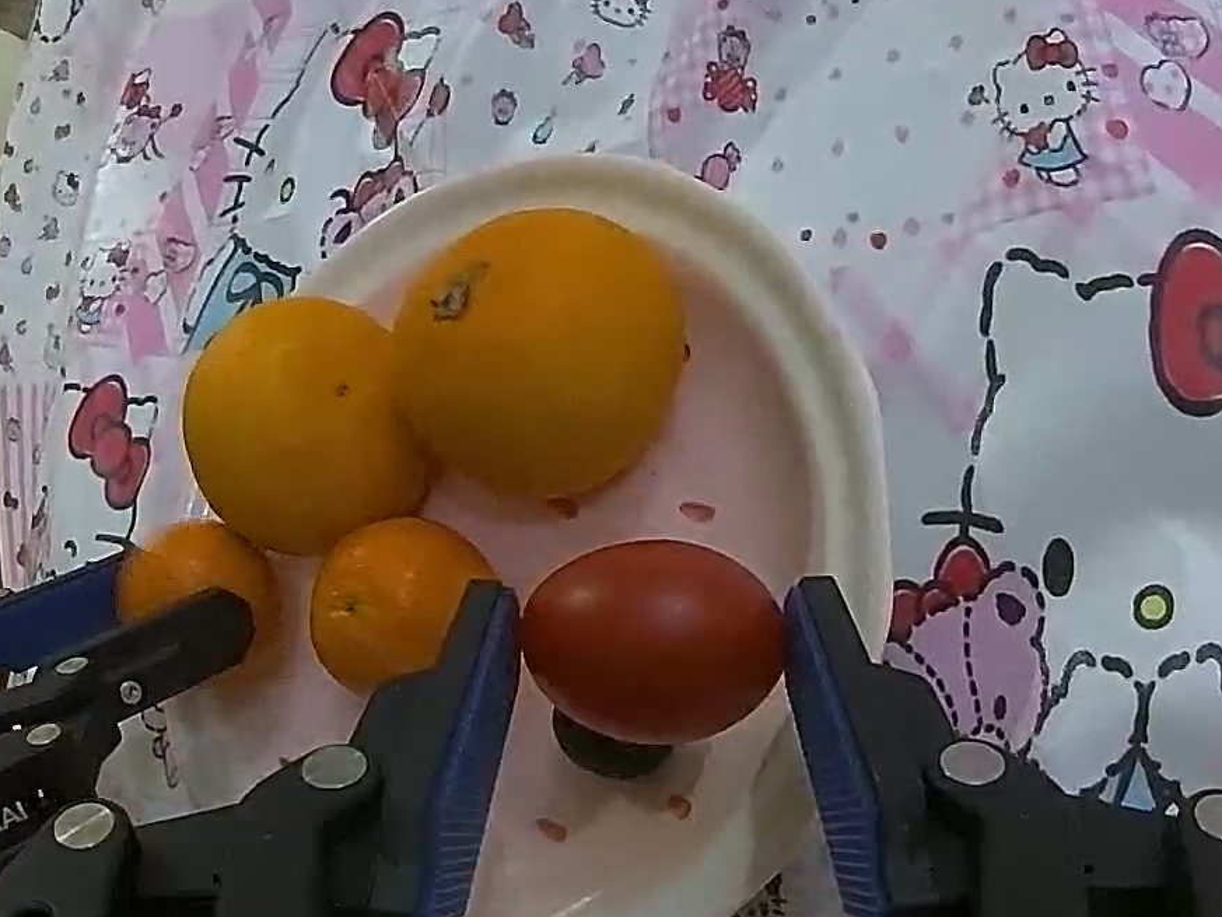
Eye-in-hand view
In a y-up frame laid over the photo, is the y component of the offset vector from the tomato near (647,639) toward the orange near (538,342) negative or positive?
Positive.

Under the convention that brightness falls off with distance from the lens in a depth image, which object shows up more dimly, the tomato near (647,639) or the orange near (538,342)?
The orange.

